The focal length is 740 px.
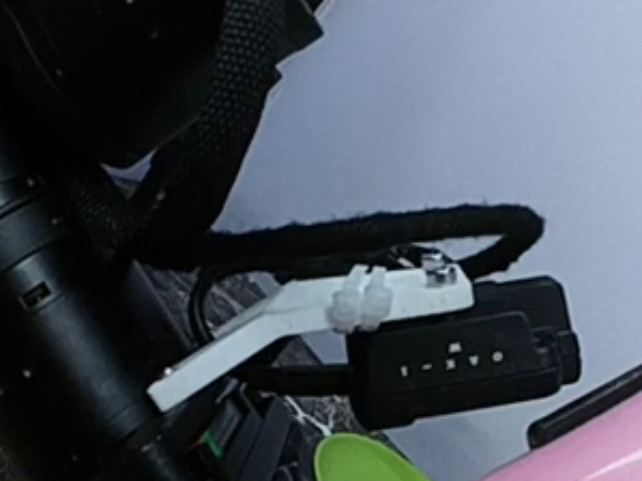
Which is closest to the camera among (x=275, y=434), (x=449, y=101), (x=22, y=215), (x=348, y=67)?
(x=22, y=215)

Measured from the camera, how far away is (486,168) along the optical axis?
69.8cm

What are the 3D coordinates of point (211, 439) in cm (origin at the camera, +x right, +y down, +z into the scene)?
(-2.3, 4.1, 14.9)

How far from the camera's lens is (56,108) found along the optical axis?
149 millimetres

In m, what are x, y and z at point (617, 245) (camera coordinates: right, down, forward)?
(0.265, 0.004, 0.624)

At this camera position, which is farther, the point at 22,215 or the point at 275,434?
the point at 275,434

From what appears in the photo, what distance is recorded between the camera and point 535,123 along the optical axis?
677 millimetres

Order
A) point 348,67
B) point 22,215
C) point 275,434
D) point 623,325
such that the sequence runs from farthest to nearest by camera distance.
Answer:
point 348,67 → point 623,325 → point 275,434 → point 22,215

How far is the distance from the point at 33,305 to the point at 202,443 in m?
0.05

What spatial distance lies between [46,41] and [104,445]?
8.6cm

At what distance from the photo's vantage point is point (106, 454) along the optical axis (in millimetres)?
151

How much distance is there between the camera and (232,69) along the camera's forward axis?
143mm

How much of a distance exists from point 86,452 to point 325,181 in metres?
0.65

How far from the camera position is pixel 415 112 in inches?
29.39

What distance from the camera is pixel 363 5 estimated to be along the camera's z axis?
796mm

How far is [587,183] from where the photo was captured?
0.64 m

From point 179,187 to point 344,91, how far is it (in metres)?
0.66

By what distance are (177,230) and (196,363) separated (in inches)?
1.14

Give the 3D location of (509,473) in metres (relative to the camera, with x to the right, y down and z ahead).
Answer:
(0.033, 0.042, 0.123)

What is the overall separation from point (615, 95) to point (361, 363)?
1.869ft

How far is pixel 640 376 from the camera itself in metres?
0.13

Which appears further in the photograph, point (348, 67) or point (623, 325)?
point (348, 67)

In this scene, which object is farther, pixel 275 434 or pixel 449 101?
pixel 449 101
